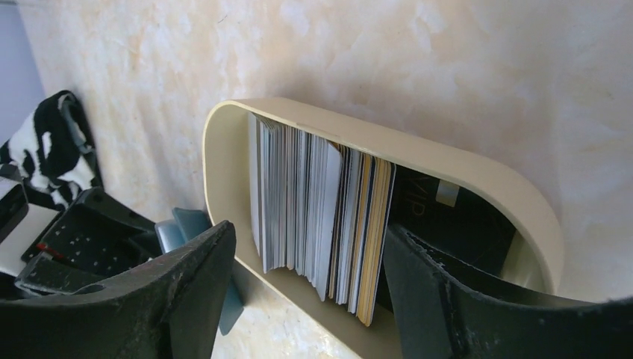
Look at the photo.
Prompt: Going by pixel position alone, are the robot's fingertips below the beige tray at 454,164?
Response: Yes.

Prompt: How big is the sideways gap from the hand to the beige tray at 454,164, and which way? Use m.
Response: Something like 0.05 m right.

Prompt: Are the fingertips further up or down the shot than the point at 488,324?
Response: The fingertips are further up in the shot.

